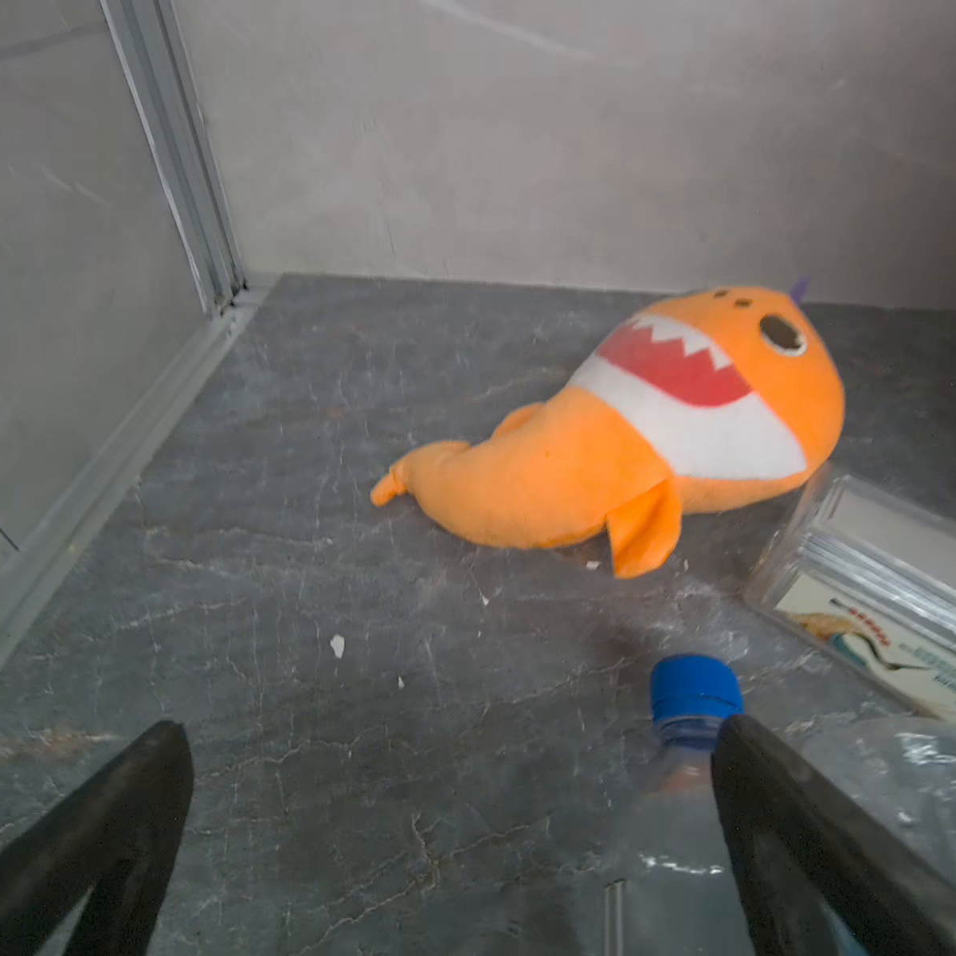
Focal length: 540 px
Query: For the fingertips to meet the bottle at column 669, row 894, what sideways, vertical and forward/back shift is required in centimetres?
Result: Right by 7.4 centimetres / down by 12.0 centimetres / forward by 3.8 centimetres.
